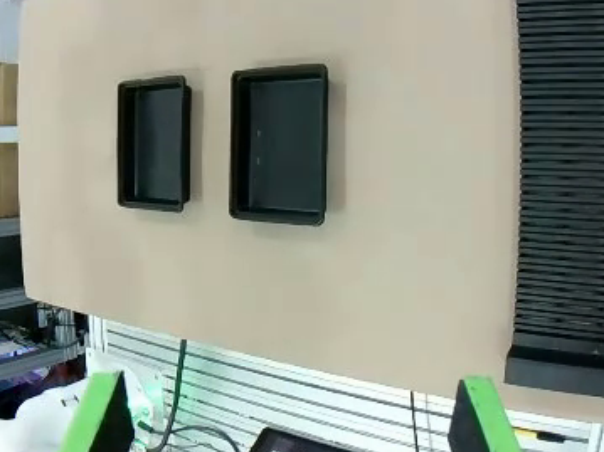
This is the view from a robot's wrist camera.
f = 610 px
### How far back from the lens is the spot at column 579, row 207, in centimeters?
54.9

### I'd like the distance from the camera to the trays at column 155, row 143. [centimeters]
87.5

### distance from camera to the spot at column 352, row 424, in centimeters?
89.9

